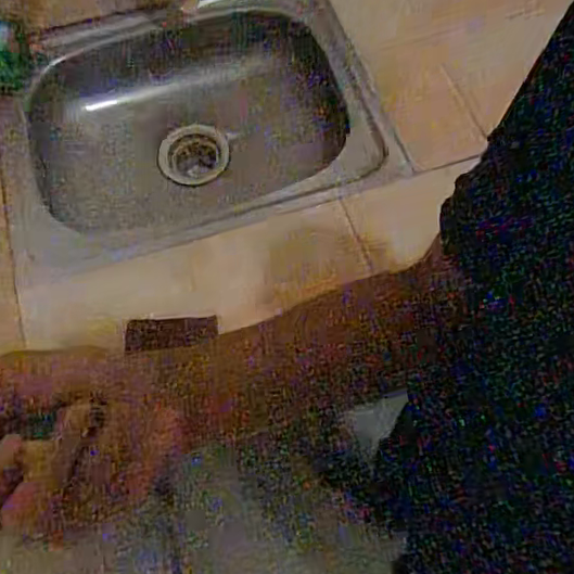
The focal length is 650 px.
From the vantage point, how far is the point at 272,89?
0.93m

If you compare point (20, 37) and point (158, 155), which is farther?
point (158, 155)

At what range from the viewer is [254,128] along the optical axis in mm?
949

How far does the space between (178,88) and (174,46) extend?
61mm

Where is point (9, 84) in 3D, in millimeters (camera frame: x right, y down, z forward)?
(-380, -278, 848)

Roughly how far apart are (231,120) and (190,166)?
0.09 metres

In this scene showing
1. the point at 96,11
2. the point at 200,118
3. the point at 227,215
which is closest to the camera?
the point at 227,215

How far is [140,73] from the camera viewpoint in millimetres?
906

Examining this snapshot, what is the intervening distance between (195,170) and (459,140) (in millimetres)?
385

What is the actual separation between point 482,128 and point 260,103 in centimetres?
32.9

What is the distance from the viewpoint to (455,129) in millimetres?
782

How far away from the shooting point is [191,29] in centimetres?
88.8

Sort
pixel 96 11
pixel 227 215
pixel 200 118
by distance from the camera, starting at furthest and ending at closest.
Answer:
pixel 200 118 → pixel 96 11 → pixel 227 215

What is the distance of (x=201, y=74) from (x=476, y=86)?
15.29 inches

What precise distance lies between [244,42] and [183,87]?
0.11 meters

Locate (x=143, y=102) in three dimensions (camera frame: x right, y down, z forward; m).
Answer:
(-0.209, -0.271, 0.922)

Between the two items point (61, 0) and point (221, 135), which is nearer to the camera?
point (61, 0)

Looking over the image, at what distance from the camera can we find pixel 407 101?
0.80 meters

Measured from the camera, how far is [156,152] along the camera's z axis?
0.94m

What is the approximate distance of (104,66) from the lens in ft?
2.92

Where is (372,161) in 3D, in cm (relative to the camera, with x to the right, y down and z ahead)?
(10.3, -15.3, 77.7)

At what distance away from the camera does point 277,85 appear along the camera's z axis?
0.93m
